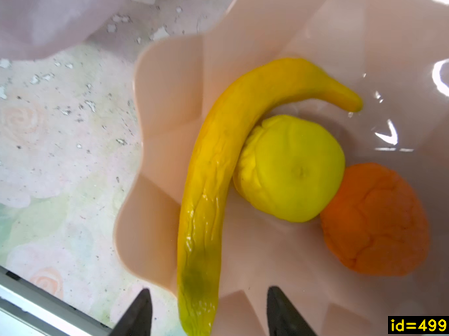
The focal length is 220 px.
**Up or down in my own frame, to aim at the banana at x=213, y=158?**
up

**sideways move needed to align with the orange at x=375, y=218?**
right by 9.7 centimeters

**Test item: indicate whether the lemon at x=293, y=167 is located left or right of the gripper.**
right

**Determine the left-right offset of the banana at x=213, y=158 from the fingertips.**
right by 0.5 centimeters

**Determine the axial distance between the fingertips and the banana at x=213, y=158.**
4.9 centimeters

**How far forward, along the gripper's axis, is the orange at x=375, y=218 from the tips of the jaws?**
4.0 centimeters

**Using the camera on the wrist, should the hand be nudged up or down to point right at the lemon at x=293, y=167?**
up

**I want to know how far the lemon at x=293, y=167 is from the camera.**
12.5 centimeters

